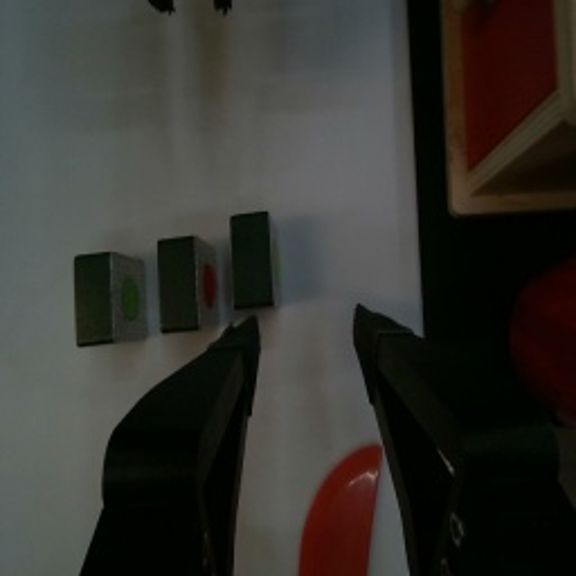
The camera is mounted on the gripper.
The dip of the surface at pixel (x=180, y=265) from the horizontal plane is 1°.
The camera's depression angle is 85°.
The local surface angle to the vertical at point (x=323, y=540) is 88°.
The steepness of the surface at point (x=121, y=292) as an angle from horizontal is 87°.
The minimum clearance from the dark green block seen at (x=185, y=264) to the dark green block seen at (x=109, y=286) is 2.2 centimetres.
